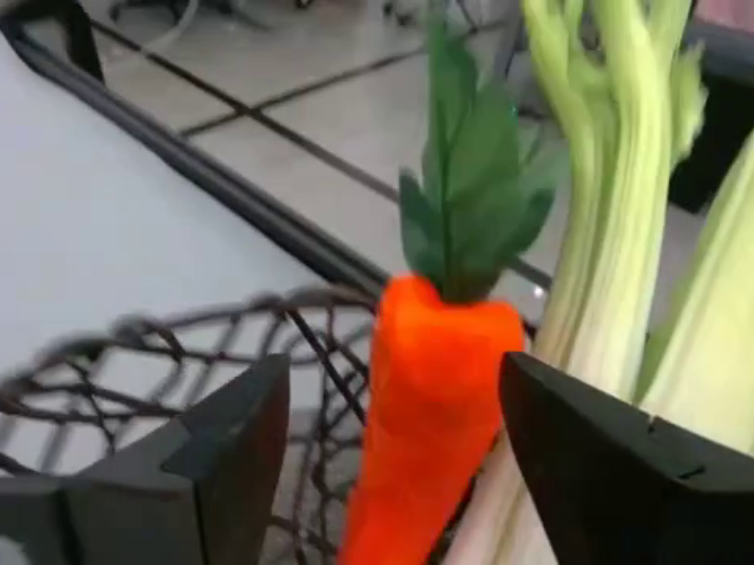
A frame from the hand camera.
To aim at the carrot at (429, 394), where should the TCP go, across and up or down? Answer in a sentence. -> The gripper is lined up with the carrot at (429, 394) once it moves 10 millimeters to the right and 12 millimeters down.
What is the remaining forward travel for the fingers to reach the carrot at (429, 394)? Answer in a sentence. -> Along where the gripper points, the separation between its tips and the carrot at (429, 394) is 10 millimeters.
